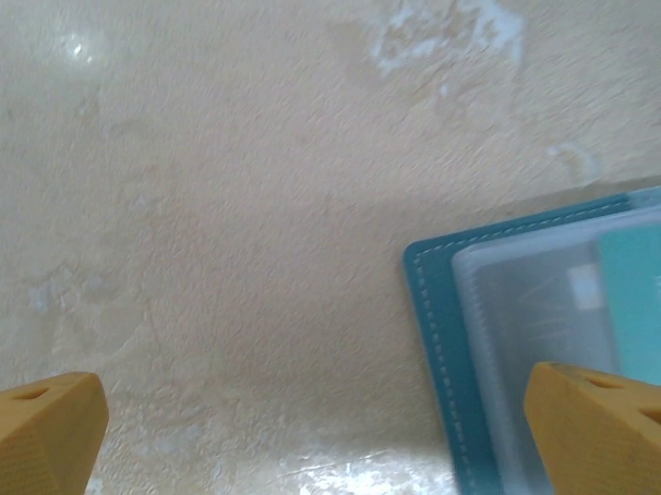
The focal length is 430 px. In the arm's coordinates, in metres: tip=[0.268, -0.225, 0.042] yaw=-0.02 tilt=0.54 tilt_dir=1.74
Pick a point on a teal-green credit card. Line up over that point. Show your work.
Teal-green credit card: pixel (631, 252)
Spot straight below the gripper: (321, 358)
Gap right in the picture ≈ 0.076 m
Gap up in the picture ≈ 0.030 m
Picture right, in the arm's axes = (cos(yaw), sin(yaw)) = (cos(-0.02), sin(-0.02)) = (1.000, -0.020)
Picture up, in the arm's axes = (-sin(yaw), cos(yaw)) = (0.020, 1.000)
Move = gap right × picture right + gap up × picture up = 0.076 × (1.000, -0.020) + 0.030 × (0.020, 1.000) = (0.077, 0.028) m
New position = tip + move = (0.268, -0.225) + (0.077, 0.028) = (0.345, -0.197) m
Distance to move = √(0.077² + 0.028²) = 0.082 m
Lined up already (within 0.02 m)? 0.082 ≥ 0.02, so no
